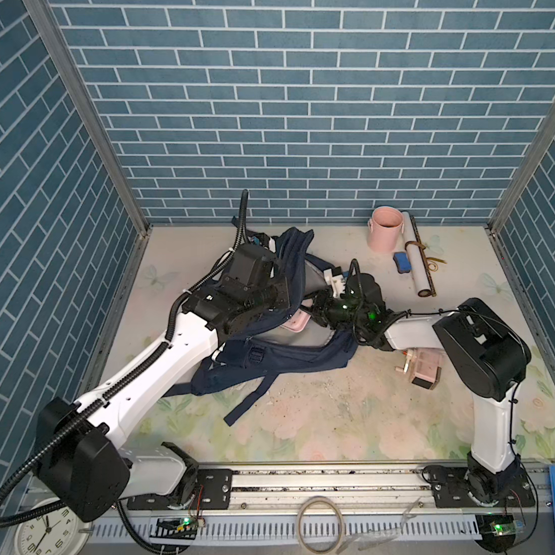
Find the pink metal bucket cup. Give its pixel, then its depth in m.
(386, 226), 1.084 m
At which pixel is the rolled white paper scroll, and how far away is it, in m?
(421, 274), 1.078 m
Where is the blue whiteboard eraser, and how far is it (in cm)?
(404, 264), 112.2 cm
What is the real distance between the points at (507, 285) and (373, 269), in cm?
39.9
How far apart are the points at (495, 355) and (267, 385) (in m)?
0.535
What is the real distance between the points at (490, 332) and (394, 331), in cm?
18.3
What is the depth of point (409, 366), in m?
0.907
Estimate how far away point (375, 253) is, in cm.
116.3
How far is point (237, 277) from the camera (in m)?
0.588
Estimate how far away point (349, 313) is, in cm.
83.8
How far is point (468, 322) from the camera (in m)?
0.603
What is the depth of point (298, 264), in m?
0.799
